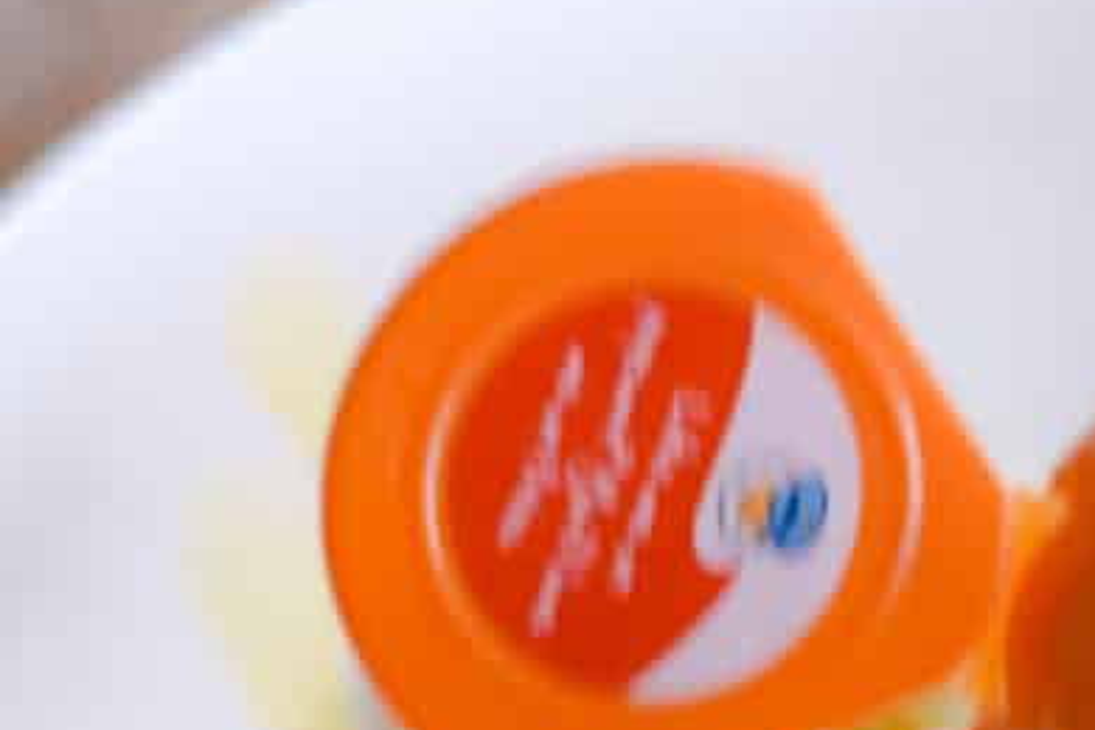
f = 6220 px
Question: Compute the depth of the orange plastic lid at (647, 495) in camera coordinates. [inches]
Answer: The camera sees the orange plastic lid at (647, 495) at a depth of 18 inches.

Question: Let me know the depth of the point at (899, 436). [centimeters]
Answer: The point at (899, 436) has a depth from the camera of 45 centimeters.

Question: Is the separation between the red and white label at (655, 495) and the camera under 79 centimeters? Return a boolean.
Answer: True

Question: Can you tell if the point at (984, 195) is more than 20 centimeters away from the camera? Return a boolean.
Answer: True

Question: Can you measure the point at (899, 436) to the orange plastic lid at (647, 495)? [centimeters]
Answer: A string stretched from the point at (899, 436) to the orange plastic lid at (647, 495) would measure 2 centimeters.

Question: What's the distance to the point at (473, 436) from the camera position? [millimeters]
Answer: In camera coordinates, the point at (473, 436) has a depth of 453 millimeters.

